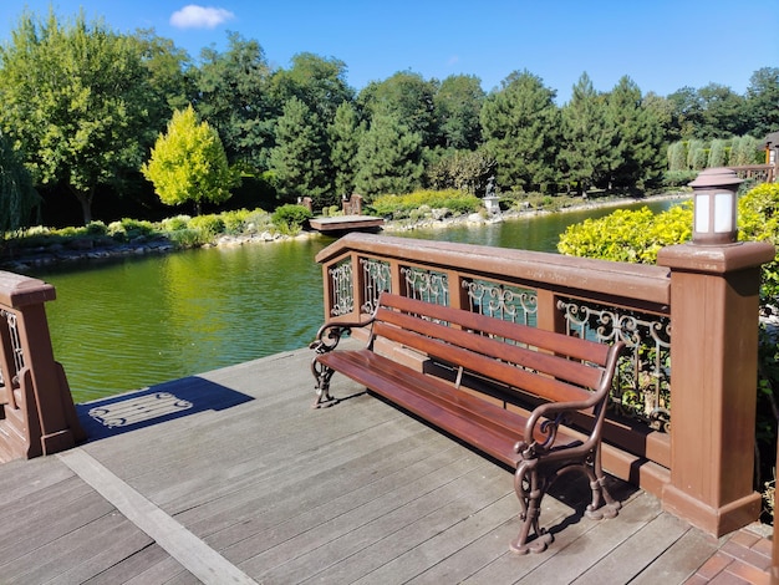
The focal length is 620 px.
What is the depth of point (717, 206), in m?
2.514
